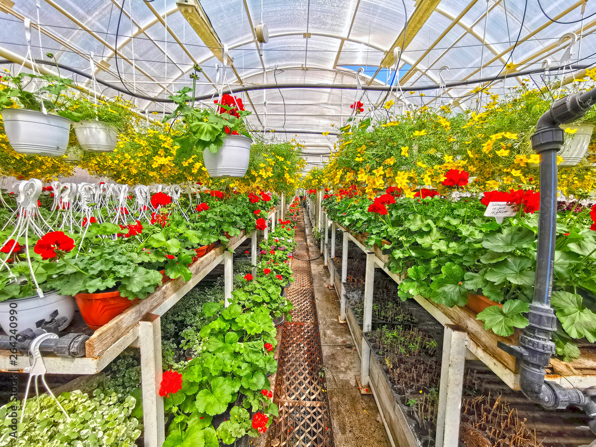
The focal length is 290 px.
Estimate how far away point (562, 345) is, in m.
0.766
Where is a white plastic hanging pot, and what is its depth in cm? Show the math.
Pixel: (229, 157)
Opposite edges: (208, 171), (252, 142)
Apparent size = sqrt((252 - 208)^2 + (171 - 142)^2) = 53 px
Real size ≈ 22.6 cm
Depth = focal length * real size / apparent size = 290 * 22.6 / 53 = 123.7 cm
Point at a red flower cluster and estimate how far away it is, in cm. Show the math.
Pixel: (514, 199)
Opposite edges: (484, 196), (539, 201)
Apparent size = sqrt((539 - 484)^2 + (201 - 196)^2) = 55 px
Real size ≈ 17.4 cm
Depth = focal length * real size / apparent size = 290 * 17.4 / 55 = 91.7 cm
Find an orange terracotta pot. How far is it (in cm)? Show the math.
Pixel: (102, 307)
Opposite edges: (78, 309), (138, 300)
Apparent size = sqrt((138 - 78)^2 + (309 - 300)^2) = 61 px
Real size ≈ 18.9 cm
Depth = focal length * real size / apparent size = 290 * 18.9 / 61 = 89.9 cm
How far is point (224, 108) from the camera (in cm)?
124.5
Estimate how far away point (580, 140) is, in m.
1.161
